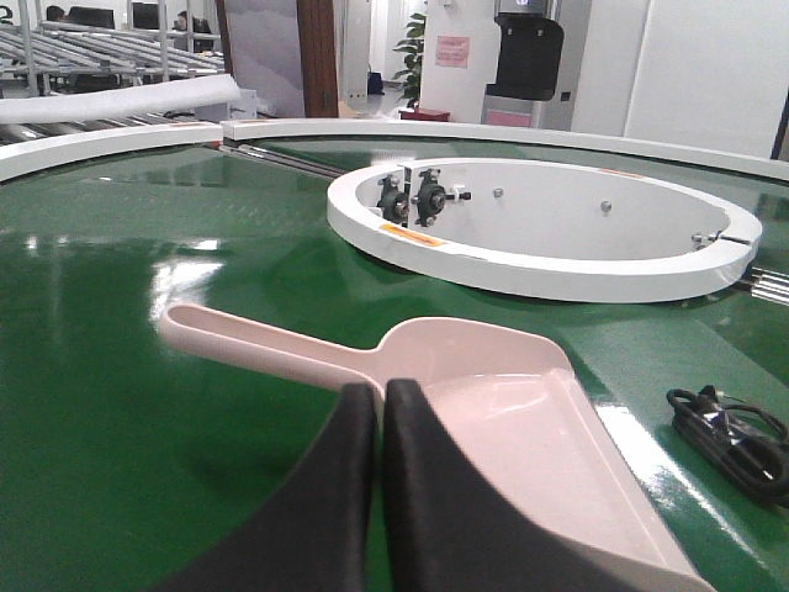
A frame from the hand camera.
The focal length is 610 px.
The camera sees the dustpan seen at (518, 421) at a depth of 0.421 m.
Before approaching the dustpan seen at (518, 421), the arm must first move 0.101 m to the right and 0.181 m down.
